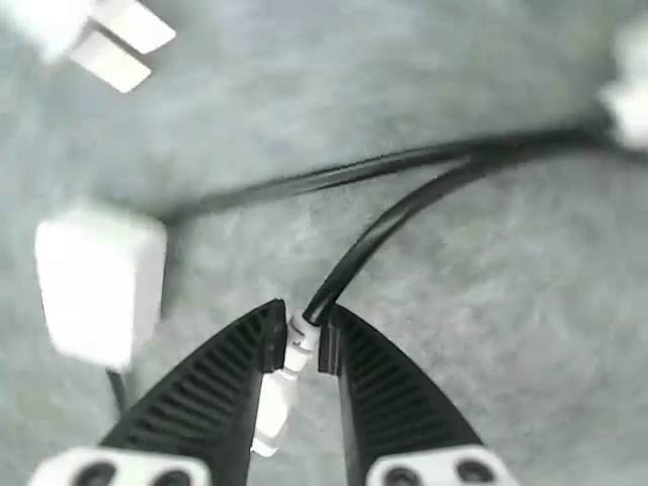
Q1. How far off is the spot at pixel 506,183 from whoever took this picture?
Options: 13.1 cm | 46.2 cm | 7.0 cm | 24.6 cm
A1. 13.1 cm

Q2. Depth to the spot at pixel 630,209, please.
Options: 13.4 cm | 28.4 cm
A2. 13.4 cm

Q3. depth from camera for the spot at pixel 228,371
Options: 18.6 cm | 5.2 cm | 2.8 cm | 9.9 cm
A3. 9.9 cm

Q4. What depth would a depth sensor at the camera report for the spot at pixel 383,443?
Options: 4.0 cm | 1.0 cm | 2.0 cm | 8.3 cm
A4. 8.3 cm

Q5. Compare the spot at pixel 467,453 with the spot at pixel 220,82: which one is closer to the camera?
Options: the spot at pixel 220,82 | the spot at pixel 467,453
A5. the spot at pixel 467,453

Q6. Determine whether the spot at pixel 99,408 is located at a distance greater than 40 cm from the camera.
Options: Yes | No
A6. No

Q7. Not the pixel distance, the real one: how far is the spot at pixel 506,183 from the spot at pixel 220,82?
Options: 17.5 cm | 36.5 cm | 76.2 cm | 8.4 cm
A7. 8.4 cm

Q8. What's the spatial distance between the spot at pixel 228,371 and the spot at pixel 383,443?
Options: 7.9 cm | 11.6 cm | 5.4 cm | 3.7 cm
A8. 3.7 cm

